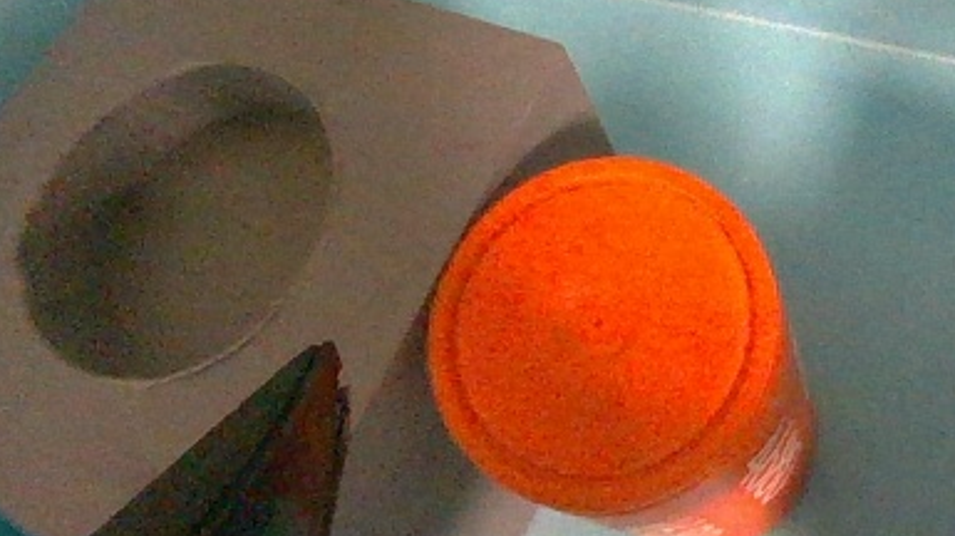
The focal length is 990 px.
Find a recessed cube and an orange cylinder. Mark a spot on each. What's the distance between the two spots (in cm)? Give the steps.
Recessed cube: at (174, 246), depth ≈ 15.7 cm
Orange cylinder: at (616, 358), depth ≈ 12.4 cm
Difference in the image plane ≈ 7.1 cm
Depth difference = 15.7 - 12.4 = 3.3 cm
Distance = sqrt(difference in the image plane^2 + depth difference^2) = sqrt(7.1^2 + 3.3^2) = 7.8 cm
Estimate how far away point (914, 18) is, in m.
0.23
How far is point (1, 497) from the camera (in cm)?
13.6
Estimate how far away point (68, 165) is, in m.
0.16
